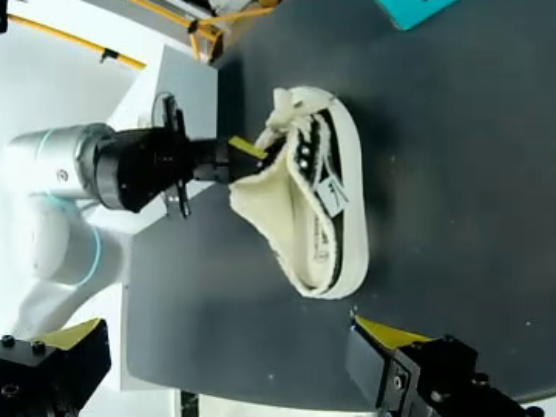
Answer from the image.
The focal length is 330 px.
Pixel x=76, y=377 vs pixel x=271, y=237, which is nearer the lens? -> pixel x=76, y=377
I want to know how far pixel x=218, y=82 is from the camera. -> 66.2 cm
Could you estimate how far pixel x=434, y=173 is from the camera? -> 29.3 cm
Estimate the camera's range to pixel x=149, y=162. -> 30.4 cm
Say which is nearer to the lens: pixel x=235, y=130 or pixel x=11, y=110. -> pixel x=235, y=130
Estimate the true distance between pixel x=235, y=130 and pixel x=149, y=162. -> 28.2 cm
Taking depth into account, what's the distance between pixel x=11, y=110 and pixel x=271, y=237? -> 182.4 cm
Please compute the straight-line distance between pixel x=218, y=82 and pixel x=76, y=377. -> 67.4 cm
